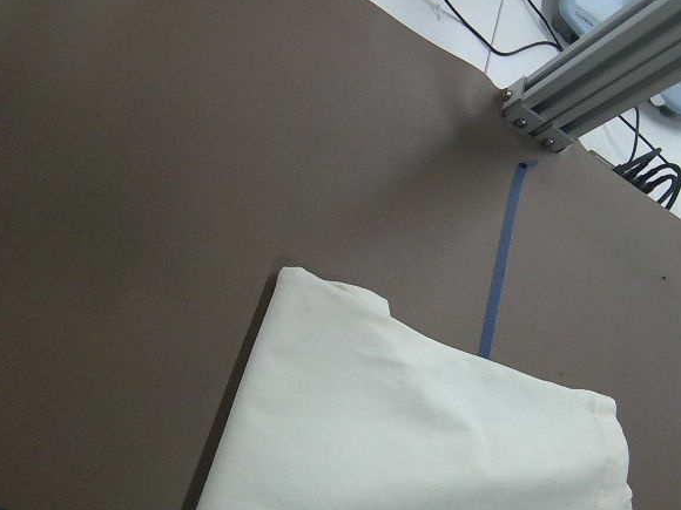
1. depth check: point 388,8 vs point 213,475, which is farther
point 388,8
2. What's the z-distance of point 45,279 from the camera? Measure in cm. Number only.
27.3
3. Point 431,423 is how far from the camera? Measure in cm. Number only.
35.0
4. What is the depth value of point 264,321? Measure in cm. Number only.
31.8
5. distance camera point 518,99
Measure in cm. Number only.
44.1
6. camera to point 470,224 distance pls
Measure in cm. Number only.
41.3
